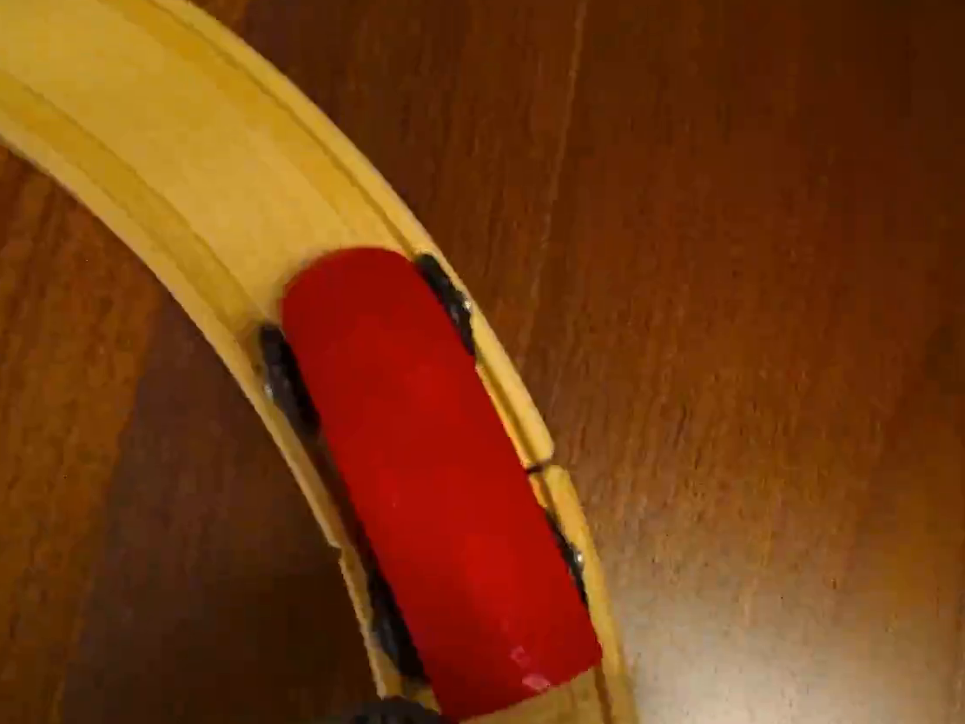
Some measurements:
Q1. What is the longest dimension of the red train?
A1. About 7.1 cm

Q2. Can you estimate how wide the red train actually is?
A2. About 2.5 cm

Q3. The red train — depth?
A3. About 11.6 cm

